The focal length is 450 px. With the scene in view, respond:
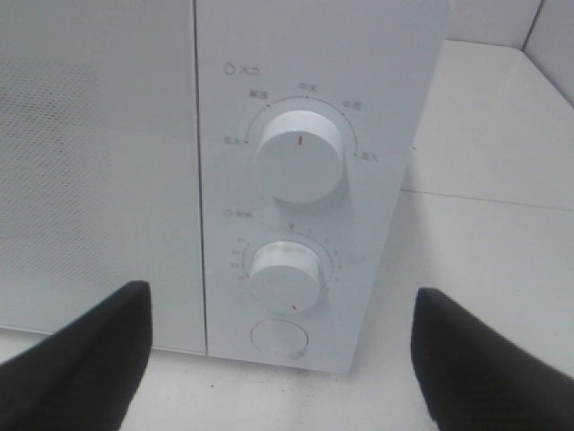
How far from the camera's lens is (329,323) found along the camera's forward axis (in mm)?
260

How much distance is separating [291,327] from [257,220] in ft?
0.27

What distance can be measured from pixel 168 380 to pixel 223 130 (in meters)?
0.19

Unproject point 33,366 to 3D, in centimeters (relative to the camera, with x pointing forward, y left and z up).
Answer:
(7.4, 4.1, -2.7)

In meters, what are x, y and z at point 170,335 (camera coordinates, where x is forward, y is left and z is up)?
(0.281, 0.073, -0.085)

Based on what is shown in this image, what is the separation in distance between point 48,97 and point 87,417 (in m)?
0.15

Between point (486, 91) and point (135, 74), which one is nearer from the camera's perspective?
point (135, 74)

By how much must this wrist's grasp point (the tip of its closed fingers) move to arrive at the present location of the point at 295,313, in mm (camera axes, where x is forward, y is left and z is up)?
(137, -5, -34)

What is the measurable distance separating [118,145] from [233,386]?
0.18 metres

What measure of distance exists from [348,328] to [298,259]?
0.07m

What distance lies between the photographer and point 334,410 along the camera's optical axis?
0.29m

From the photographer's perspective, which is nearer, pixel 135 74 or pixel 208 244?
pixel 135 74

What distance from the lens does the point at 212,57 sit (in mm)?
175

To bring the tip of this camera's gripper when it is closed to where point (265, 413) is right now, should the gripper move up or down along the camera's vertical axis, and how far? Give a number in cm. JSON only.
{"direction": "down", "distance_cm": 10.3}

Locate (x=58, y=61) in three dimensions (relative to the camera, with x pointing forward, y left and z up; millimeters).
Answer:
(183, 92, 56)

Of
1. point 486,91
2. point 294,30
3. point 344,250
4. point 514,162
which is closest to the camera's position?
point 294,30

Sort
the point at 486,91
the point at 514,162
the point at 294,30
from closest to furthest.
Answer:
1. the point at 294,30
2. the point at 514,162
3. the point at 486,91

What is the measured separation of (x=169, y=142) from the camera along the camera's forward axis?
0.655 feet

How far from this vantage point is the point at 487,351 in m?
0.09

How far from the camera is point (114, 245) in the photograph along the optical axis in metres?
0.24

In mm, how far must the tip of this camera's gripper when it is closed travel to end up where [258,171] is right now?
79

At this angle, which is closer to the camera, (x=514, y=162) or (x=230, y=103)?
(x=230, y=103)

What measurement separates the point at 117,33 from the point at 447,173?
1.439 ft

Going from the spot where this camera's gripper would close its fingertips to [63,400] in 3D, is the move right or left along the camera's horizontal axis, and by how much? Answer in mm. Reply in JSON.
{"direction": "left", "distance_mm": 35}

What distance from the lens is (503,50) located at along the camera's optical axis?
2.960ft

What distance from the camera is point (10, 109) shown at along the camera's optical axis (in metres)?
0.20

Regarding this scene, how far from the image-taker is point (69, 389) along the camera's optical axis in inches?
2.85
